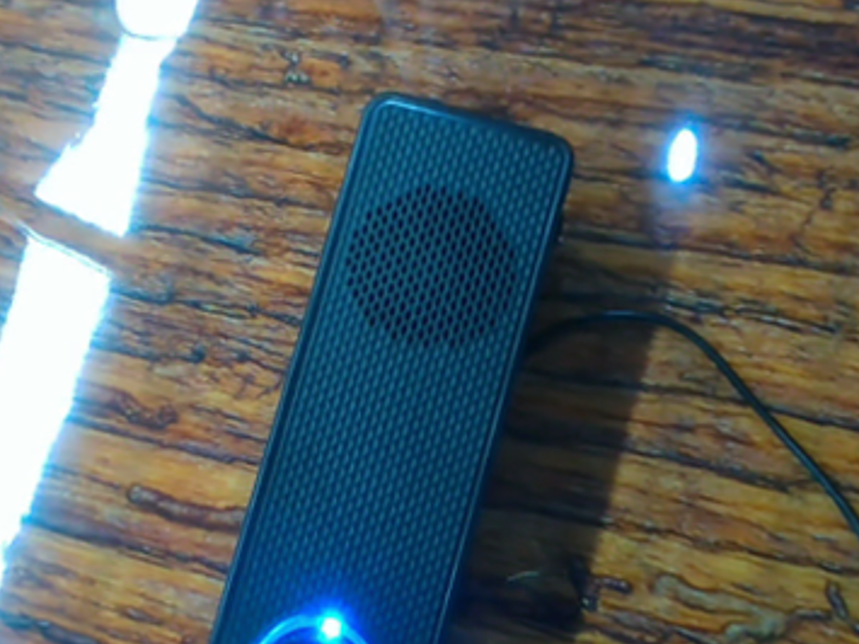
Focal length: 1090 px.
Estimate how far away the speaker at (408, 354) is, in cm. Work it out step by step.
Real size ≈ 13.9 cm
Opposite edges: (330, 625), (477, 118)
Apparent size = √((477 - 330)² + (625 - 118)²) = 528 px
Distance = focal length · real size / apparent size = 1090 · 13.9 / 528 = 28.7 cm
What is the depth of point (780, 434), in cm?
32.4
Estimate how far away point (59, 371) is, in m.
0.368
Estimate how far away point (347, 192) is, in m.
0.293
